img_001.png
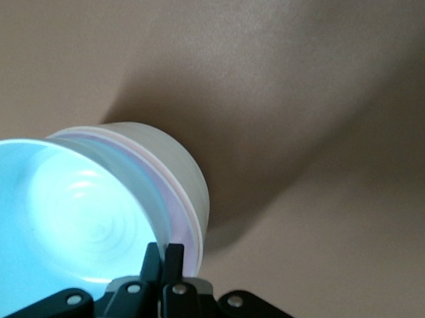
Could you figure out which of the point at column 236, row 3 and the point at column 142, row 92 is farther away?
point at column 142, row 92
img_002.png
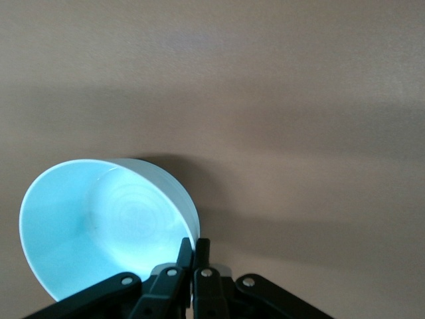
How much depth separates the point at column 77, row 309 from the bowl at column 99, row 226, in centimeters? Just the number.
10.5
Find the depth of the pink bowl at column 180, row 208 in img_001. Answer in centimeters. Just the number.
17.0
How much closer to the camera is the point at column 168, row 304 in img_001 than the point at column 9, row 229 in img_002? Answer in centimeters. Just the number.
11.2
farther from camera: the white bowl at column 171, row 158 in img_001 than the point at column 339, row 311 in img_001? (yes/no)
no
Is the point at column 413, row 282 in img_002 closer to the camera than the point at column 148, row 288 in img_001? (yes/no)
no
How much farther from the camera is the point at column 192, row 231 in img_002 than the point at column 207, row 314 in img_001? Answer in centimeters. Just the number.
3.6
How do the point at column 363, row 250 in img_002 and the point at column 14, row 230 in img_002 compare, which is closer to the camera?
point at column 363, row 250 in img_002
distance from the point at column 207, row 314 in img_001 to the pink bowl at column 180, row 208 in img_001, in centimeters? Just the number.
6.5
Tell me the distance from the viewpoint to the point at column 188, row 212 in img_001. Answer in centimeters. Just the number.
17.1
